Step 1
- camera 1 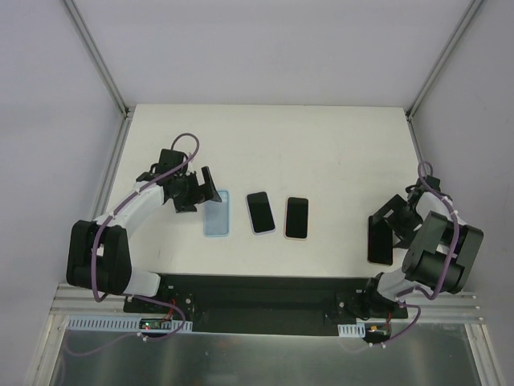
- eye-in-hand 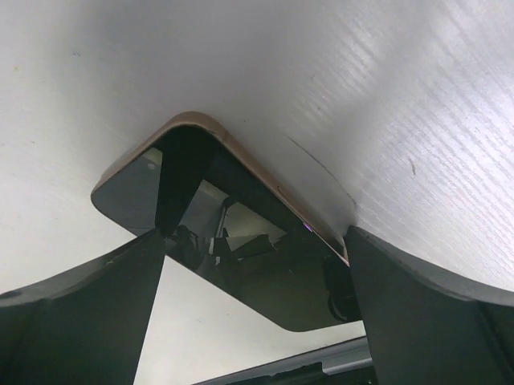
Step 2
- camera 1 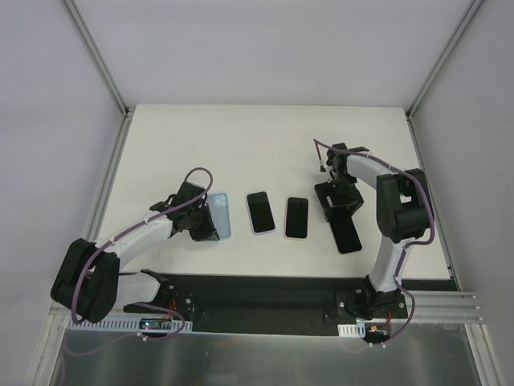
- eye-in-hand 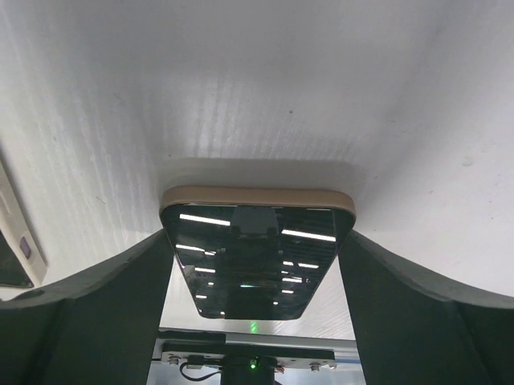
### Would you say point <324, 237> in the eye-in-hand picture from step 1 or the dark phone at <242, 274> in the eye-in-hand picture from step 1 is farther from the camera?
The dark phone at <242, 274> in the eye-in-hand picture from step 1

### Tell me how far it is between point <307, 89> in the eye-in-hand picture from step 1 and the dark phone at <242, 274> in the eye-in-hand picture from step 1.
~10.4 cm

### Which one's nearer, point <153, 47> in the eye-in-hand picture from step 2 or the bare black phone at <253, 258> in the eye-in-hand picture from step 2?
Point <153, 47> in the eye-in-hand picture from step 2

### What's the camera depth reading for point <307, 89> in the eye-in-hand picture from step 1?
~10.1 cm

